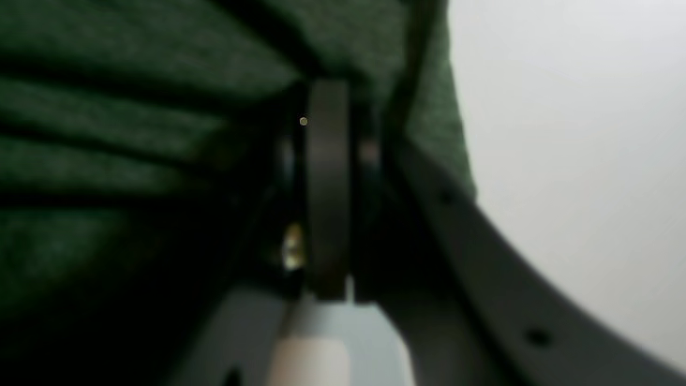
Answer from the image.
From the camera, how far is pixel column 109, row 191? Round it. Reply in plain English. Measured from the camera, pixel column 109, row 191 is 4 in away.
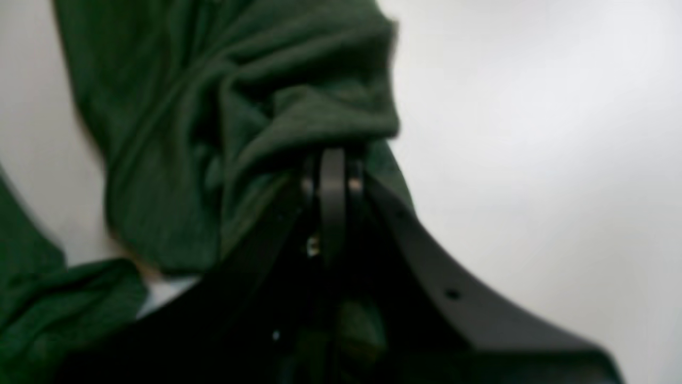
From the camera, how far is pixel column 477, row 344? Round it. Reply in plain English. Measured from the camera, pixel column 477, row 344 is 2 in away.
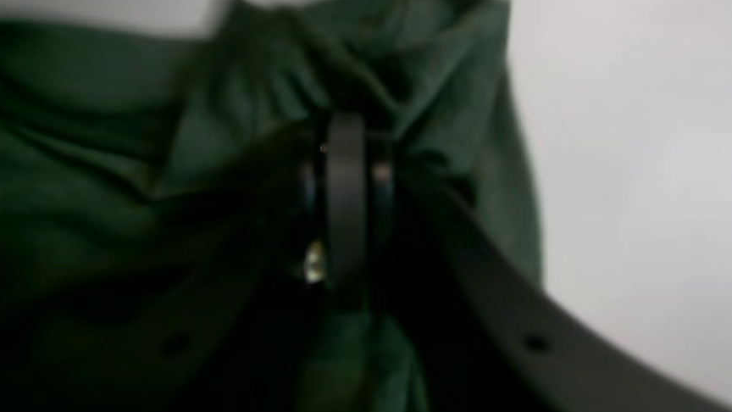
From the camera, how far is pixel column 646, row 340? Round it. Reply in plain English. Measured from the camera, pixel column 646, row 340 is 5 in away.
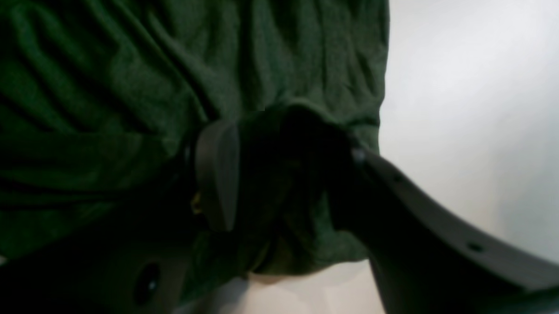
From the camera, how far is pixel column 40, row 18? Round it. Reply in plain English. Measured from the camera, pixel column 40, row 18 is 6 in away.
